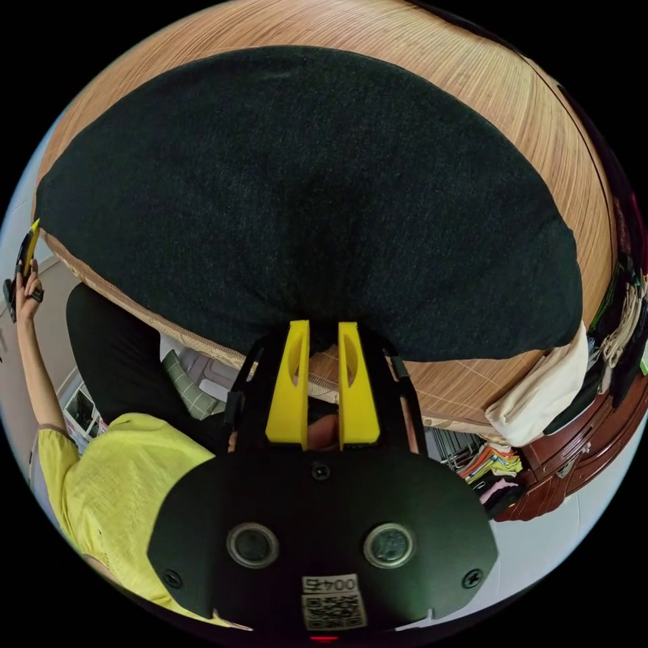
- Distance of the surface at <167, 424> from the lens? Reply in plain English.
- The surface at <167, 424> appears at a camera distance of 12.0in.
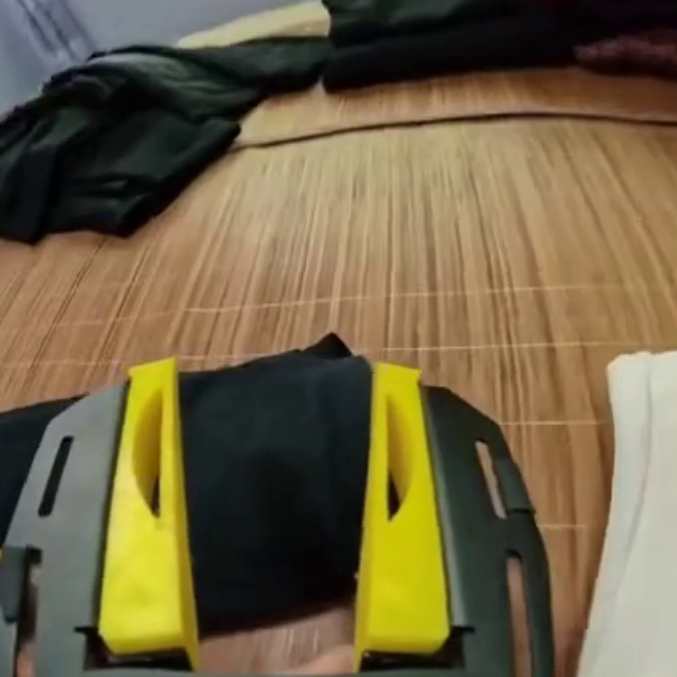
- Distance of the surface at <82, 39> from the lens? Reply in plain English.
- The surface at <82, 39> appears at a camera distance of 72.6in.
